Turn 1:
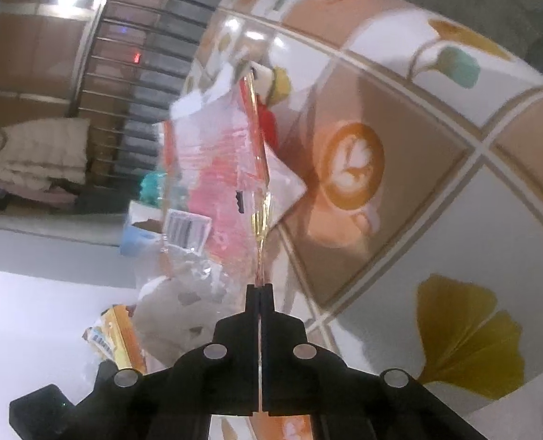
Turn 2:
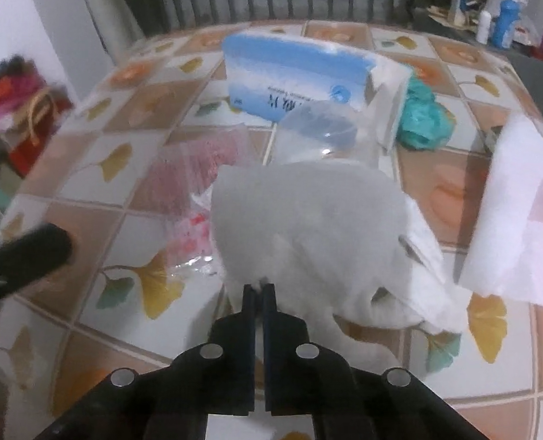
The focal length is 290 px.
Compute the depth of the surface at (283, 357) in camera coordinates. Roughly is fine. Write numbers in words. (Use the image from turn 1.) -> eight centimetres
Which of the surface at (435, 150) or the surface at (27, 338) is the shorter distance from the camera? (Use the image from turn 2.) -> the surface at (27, 338)
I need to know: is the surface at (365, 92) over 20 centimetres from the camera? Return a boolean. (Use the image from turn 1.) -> false
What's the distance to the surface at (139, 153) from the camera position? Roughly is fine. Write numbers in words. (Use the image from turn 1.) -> two hundred thirty-seven centimetres
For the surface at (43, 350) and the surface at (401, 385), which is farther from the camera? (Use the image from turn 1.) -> the surface at (43, 350)
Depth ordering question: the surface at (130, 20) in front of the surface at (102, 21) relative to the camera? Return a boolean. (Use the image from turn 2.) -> false
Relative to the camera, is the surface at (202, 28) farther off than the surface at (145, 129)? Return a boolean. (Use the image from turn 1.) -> false
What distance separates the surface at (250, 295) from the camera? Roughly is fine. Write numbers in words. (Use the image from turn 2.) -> eleven centimetres
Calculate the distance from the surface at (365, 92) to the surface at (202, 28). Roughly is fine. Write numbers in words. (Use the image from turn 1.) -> two hundred twenty-seven centimetres
